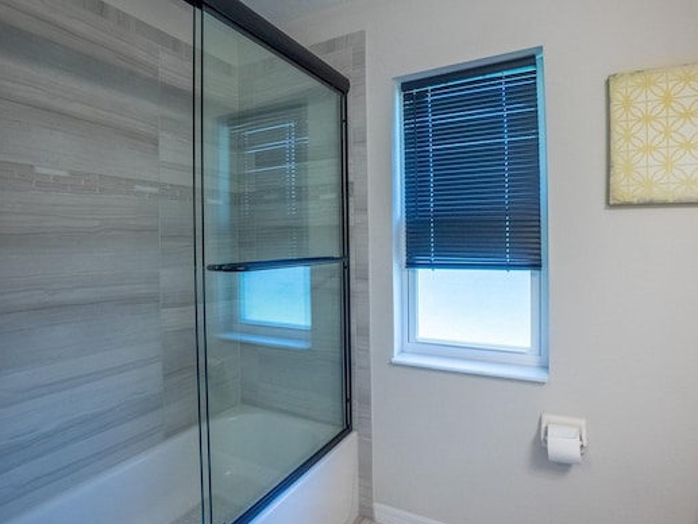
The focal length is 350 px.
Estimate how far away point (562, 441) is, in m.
1.279
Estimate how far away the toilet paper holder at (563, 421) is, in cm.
136.0
